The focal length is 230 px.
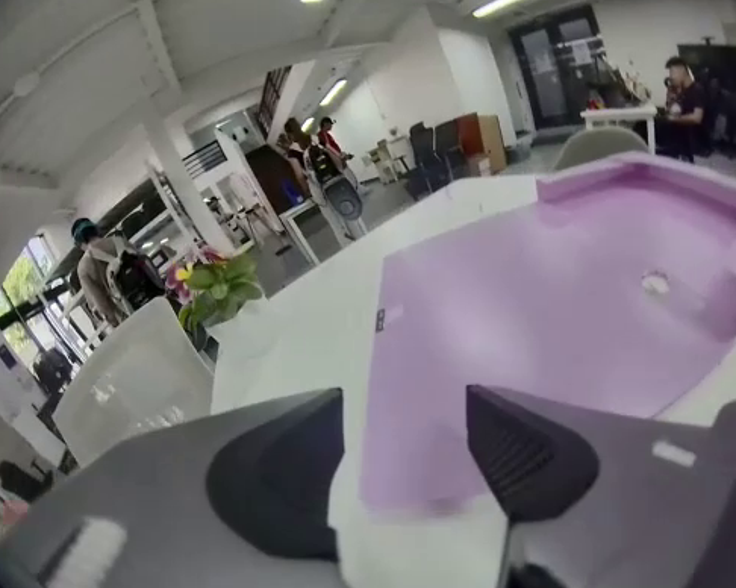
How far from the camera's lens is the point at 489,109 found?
110.07 inches

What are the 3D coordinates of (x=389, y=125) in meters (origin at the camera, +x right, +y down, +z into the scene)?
(0.327, -3.322, 3.798)

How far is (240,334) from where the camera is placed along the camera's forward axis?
10.95 inches

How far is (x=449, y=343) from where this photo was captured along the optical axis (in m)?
0.184

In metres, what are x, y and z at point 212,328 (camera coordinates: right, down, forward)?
(-0.184, 0.042, 0.251)

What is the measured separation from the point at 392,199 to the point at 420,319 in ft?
12.582

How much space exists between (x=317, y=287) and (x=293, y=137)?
7.789 feet

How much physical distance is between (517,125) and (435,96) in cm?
245.1

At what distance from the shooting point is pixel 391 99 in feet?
11.013

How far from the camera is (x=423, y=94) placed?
9.400 ft

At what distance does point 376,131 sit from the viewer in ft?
13.614

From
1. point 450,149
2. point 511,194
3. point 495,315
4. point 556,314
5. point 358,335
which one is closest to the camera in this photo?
point 556,314

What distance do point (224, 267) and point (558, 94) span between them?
6102mm

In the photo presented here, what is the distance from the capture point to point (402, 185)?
3.691 metres

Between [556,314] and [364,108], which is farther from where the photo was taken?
[364,108]

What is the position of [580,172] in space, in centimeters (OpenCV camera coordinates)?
(32.1, -18.8, 22.7)

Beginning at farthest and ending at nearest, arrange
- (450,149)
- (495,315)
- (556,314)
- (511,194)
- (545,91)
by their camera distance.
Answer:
(545,91)
(450,149)
(511,194)
(495,315)
(556,314)

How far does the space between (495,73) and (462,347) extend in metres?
5.140

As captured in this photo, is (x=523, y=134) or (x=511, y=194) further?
(x=523, y=134)

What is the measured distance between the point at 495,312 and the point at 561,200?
9.68 inches

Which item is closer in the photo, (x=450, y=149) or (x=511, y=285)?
(x=511, y=285)

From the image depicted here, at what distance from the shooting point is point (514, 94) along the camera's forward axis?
123.24 inches

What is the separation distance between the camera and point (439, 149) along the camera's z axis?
8.850ft
